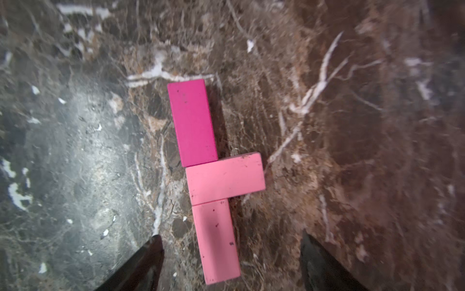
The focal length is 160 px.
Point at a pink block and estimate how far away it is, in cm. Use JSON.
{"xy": [216, 241], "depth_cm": 13.2}
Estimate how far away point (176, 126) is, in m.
0.13
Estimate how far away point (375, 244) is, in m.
0.16
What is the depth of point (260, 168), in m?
0.13
